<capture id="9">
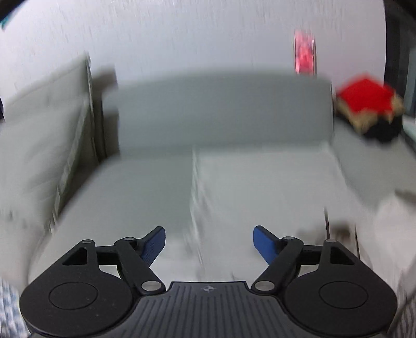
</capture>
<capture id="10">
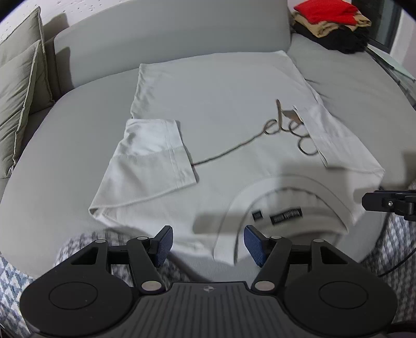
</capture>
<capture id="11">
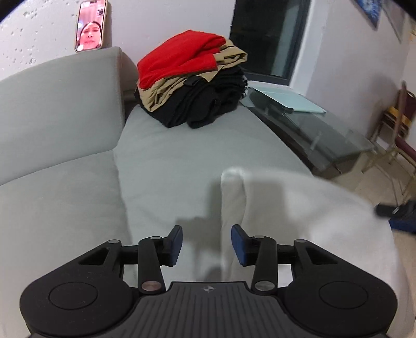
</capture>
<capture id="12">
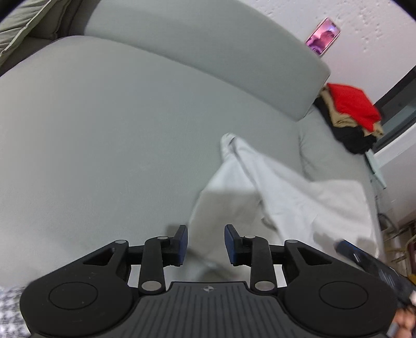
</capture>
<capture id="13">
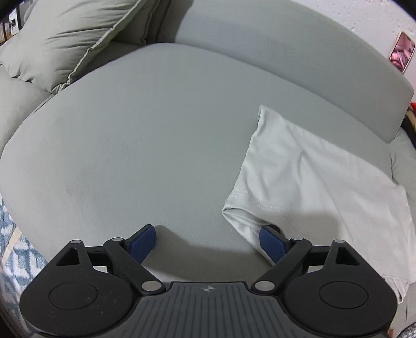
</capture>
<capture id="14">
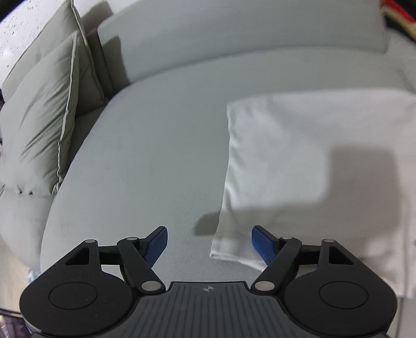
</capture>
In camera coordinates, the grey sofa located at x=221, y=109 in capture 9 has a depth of 23.4 in.
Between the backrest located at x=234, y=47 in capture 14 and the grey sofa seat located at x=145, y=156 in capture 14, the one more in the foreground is the grey sofa seat.
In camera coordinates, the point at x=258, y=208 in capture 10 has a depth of 8.0 in.
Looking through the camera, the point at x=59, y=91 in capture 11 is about 11.5 in away.
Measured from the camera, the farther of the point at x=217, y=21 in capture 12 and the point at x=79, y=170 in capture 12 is the point at x=217, y=21 in capture 12.
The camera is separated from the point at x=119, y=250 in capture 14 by 3.3 in.
